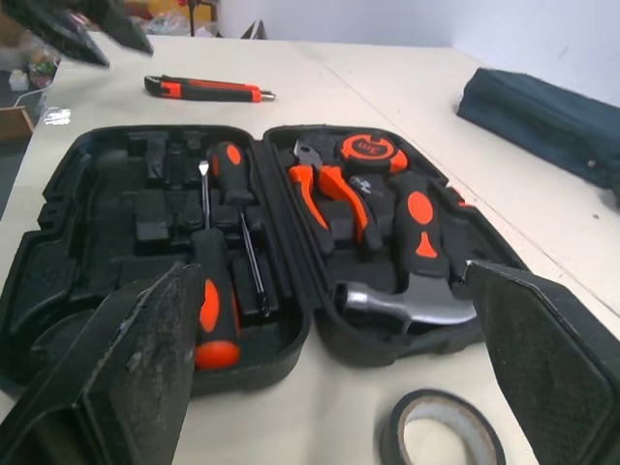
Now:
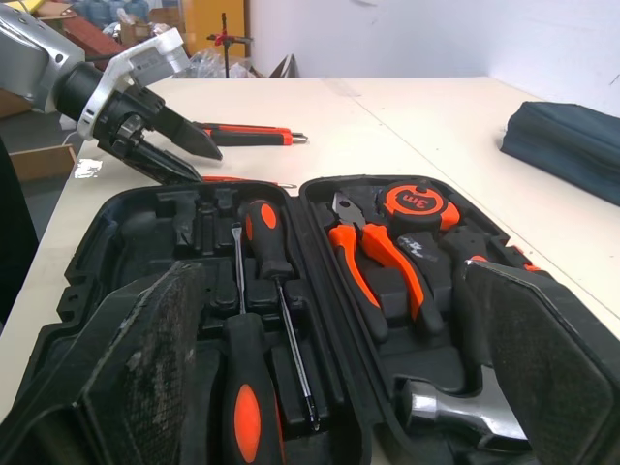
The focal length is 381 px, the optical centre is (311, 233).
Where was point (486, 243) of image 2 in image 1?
[428, 184]
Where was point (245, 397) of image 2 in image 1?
[207, 289]
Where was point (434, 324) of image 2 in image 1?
[374, 243]
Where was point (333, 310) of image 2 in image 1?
[287, 229]
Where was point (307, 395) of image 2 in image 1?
[260, 290]
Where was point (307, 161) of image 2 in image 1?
[274, 115]
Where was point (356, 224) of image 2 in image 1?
[313, 165]
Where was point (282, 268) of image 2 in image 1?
[244, 197]
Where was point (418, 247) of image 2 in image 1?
[368, 185]
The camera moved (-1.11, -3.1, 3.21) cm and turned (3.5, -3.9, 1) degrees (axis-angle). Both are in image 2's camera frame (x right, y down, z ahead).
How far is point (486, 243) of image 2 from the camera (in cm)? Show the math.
Same point in image 1: (428, 184)
Lens distortion: small
With the camera's turn undone = (428, 184) rotated by (-3.5, 3.9, -1) degrees = (456, 204)
Parallax in y = 204 - 243 = -39 px
Pixels from centre = 204 - 233 = -29 px
Depth = (focal length * move down - pixels from centre * move ahead) / parallax = (381 * (-3.1) - (-29) * 3.21) / (-39) = (-1181.1 - (-93.09)) / (-39) = -1088.01 / (-39) = 27.9 cm
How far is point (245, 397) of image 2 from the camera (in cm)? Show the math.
Same point in image 1: (207, 289)
Lens distortion: small
With the camera's turn undone = (207, 289) rotated by (-3.5, 3.9, -1) degrees = (235, 314)
Parallax in y = 314 - 397 = -83 px
Pixels from centre = 314 - 233 = 81 px
Depth = (focal length * move down - pixels from centre * move ahead) / parallax = (381 * (-3.1) - 81 * 3.21) / (-83) = (-1181.1 - 260.01) / (-83) = -1441.11 / (-83) = 17.4 cm
